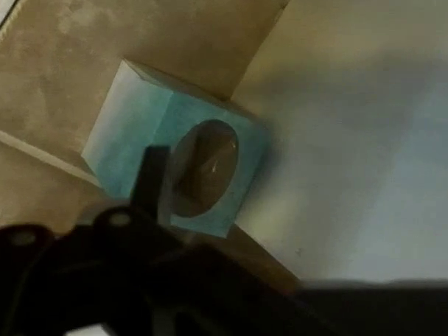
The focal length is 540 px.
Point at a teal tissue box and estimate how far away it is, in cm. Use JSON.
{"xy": [158, 111], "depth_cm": 44.6}
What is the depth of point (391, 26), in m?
0.492
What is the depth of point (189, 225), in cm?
47.8
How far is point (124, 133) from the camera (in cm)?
48.1
